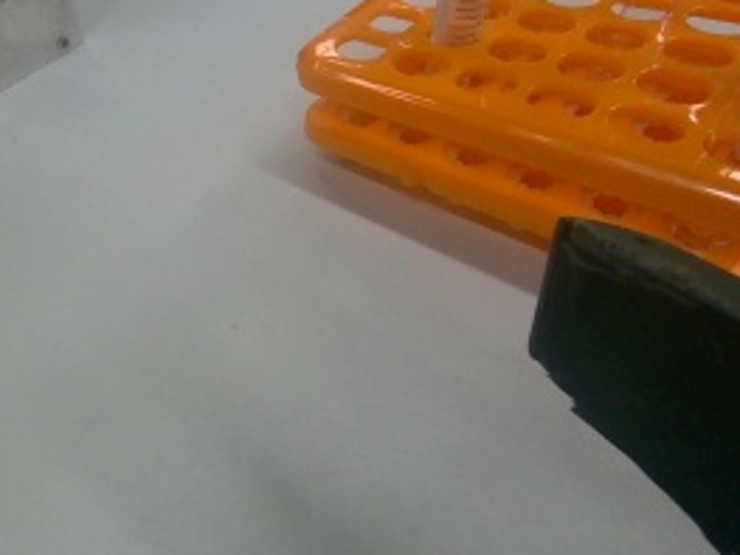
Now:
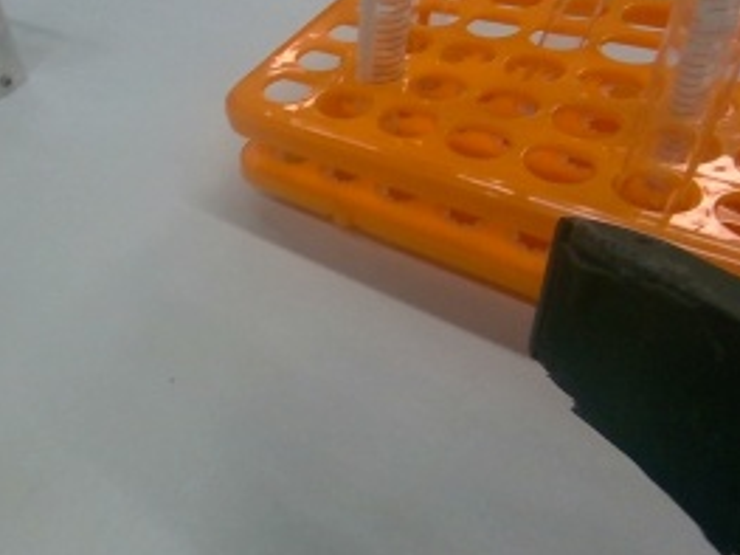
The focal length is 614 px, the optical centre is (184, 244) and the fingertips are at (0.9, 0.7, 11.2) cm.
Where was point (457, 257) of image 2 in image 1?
[528, 221]
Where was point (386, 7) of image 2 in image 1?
out of view
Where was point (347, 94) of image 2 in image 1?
[422, 55]
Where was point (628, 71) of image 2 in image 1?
[718, 42]
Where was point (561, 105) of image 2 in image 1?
[646, 71]
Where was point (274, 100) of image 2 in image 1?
[346, 58]
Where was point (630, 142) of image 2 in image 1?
[723, 107]
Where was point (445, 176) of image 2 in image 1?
[523, 137]
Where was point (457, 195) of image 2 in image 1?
[534, 157]
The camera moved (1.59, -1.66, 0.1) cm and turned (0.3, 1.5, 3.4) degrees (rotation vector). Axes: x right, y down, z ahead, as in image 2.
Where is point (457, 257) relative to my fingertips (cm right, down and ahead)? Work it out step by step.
Same point in image 1: (528, 221)
Lens distortion: small
Corrected for the turn = (528, 221) rotated by (-0.3, -1.5, -3.4) degrees = (505, 205)
Parallax in y = 205 - 257 = -52 px
Pixels from centre = 205 - 244 = -39 px
Depth = (focal length × move down - pixels from centre × move ahead) / parallax = (614 × (-1.66) - (-39) × 0.1) / (-52) = (-1019.24 - (-3.9)) / (-52) = -1015.34 / (-52) = 19.5 cm
Right of the camera = (x - centre x) × depth / focal length = (457 - 184) × 19.5 / 614 = 8.7 cm
Down from the camera = (y - centre y) × depth / focal length = (257 - 244) × 19.5 / 614 = 0.4 cm
From the fingertips = (right, down, depth) - fingertips = (8.7, 0.4, 19.5) - (0.9, 0.7, 11.2) = (7.8, -0.3, 8.3) cm
Between the fingers? no
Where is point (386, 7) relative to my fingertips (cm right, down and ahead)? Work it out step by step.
Same point in image 1: out of view, so can't triangulate
Depth ≈ 19.2 cm
Right of the camera = (x - centre x) × depth / focal length = (386 - 184) × 19.2 / 614 = 6.3 cm
Down from the camera = (y - centre y) × depth / focal length = (7 - 244) × 19.2 / 614 = -7.4 cm
From the fingertips = (right, down, depth) - fingertips = (6.3, -7.4, 19.2) - (0.9, 0.7, 11.2) = (5.4, -8.1, 8.0) cm
Between the fingers? no
